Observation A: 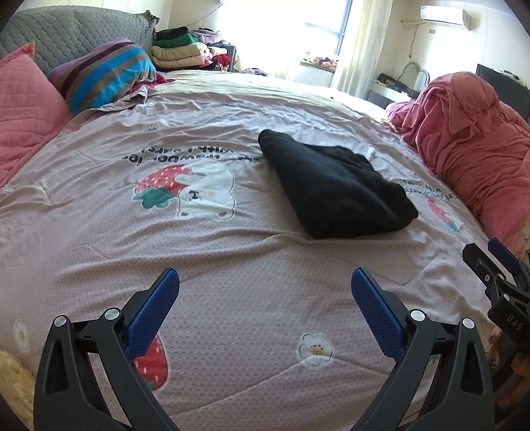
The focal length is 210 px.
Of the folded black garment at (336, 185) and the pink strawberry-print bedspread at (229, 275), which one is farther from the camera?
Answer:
folded black garment
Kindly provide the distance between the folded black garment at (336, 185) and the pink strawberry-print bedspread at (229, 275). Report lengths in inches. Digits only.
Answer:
6.1
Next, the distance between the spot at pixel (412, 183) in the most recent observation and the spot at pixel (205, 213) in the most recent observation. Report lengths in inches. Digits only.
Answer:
20.2
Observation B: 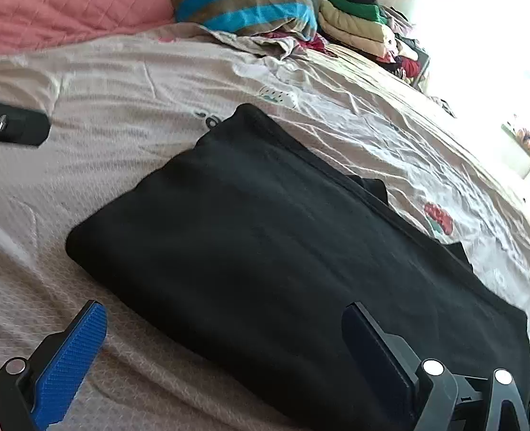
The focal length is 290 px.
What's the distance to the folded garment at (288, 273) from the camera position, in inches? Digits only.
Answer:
6.0
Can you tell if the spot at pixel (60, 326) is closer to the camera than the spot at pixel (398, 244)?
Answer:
yes
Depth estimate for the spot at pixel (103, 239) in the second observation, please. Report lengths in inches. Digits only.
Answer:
5.1
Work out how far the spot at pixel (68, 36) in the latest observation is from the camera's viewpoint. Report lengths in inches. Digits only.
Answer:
15.3
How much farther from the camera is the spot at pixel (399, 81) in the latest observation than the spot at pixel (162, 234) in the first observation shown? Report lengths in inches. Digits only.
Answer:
43.5
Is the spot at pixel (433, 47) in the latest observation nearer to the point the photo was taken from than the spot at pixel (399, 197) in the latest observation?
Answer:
no
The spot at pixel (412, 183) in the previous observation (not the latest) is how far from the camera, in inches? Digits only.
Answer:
18.1
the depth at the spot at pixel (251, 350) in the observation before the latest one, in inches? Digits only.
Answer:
5.7
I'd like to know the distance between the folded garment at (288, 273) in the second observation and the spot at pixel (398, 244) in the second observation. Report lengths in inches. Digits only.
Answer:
5.5
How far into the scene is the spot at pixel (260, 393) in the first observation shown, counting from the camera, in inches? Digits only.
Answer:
4.7
